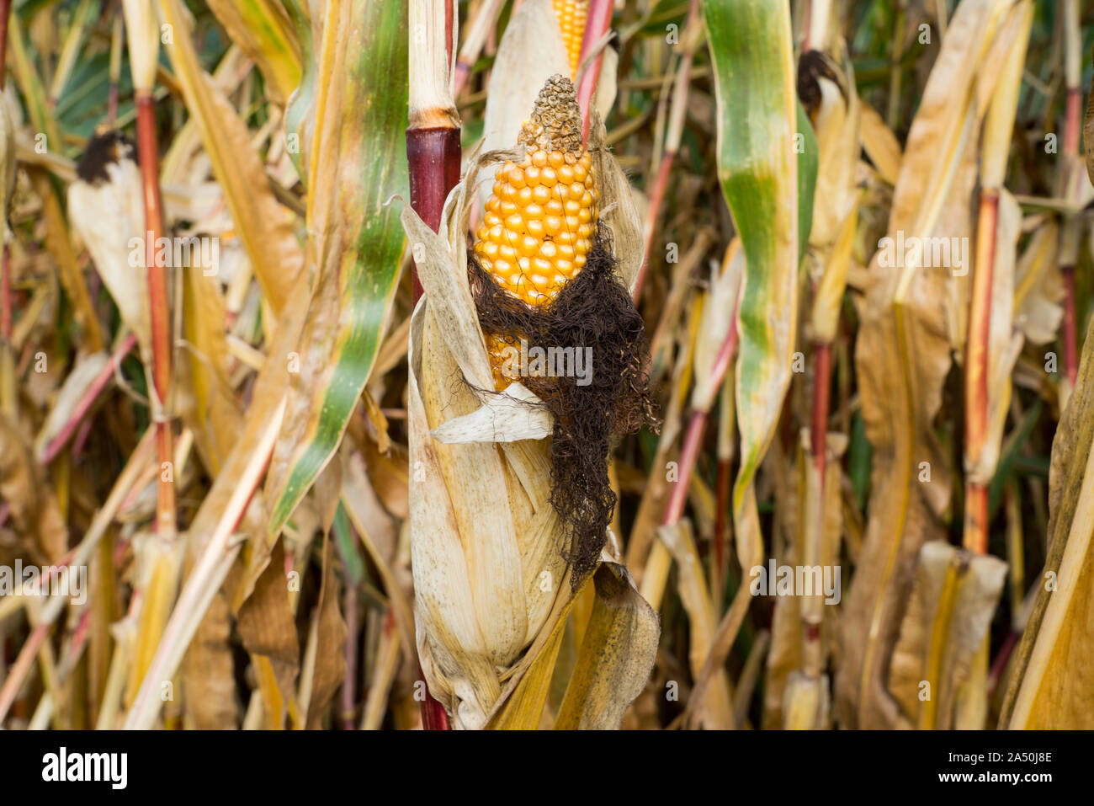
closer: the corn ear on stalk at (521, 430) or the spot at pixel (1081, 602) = corn ear on stalk at (521, 430)
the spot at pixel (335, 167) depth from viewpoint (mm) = 438
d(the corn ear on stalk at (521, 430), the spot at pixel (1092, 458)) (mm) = 232
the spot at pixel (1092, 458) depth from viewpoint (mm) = 413
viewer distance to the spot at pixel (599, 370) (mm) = 372
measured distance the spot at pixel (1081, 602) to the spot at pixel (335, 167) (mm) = 356
